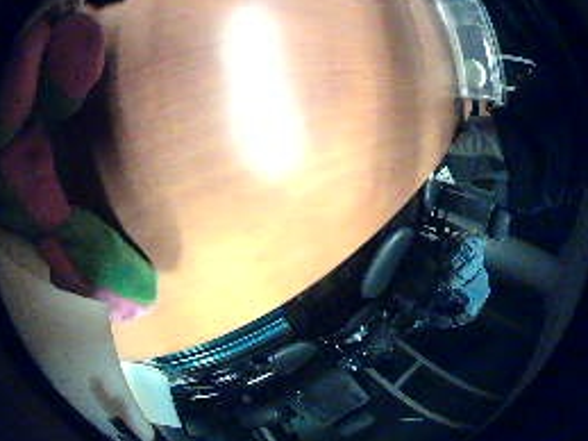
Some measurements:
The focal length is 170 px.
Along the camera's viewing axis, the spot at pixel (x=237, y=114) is 85 mm out.
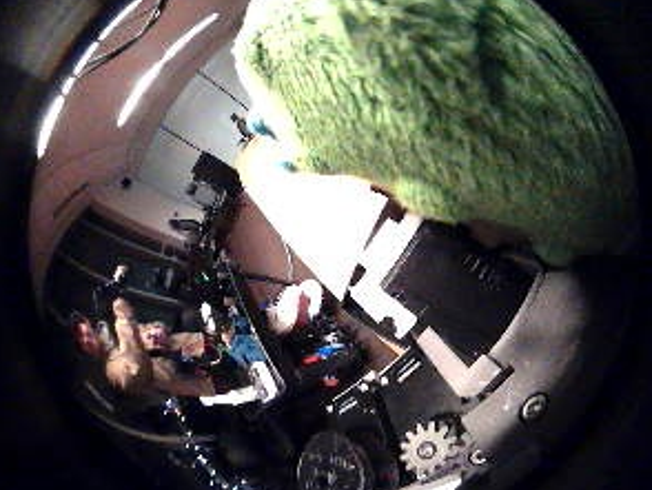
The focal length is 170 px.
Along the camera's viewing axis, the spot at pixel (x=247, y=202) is 3423 mm out.
